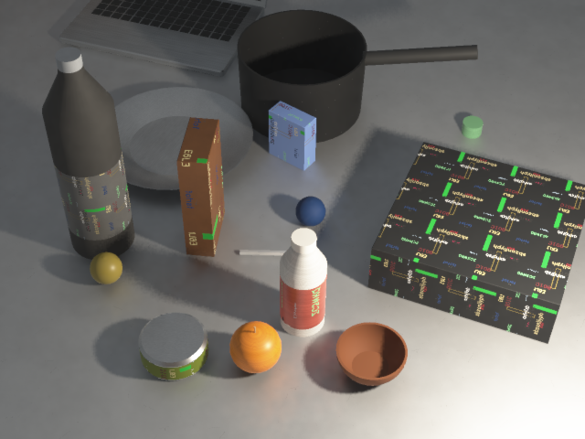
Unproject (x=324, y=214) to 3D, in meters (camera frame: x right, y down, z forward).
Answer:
(0.046, -0.007, 1.355)

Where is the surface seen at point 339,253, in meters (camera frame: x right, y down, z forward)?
(0.065, 0.047, 1.333)

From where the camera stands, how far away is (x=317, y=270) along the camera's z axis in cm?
115.6

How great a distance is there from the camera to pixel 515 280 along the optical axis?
119.7 centimetres

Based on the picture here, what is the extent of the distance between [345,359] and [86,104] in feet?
1.453

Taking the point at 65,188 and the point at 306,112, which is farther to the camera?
the point at 306,112

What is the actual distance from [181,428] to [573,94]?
2.860 ft

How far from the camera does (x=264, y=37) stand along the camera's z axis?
5.117 ft

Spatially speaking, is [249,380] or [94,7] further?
[94,7]

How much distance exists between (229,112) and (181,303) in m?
0.380

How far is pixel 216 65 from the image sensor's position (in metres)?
1.616

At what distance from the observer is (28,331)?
1234 millimetres

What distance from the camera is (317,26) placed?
1.565m

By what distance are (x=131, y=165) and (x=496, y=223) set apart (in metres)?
0.548

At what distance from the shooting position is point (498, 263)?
1216 mm

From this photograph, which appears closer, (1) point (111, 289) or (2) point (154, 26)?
(1) point (111, 289)

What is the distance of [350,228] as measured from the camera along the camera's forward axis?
136.8cm
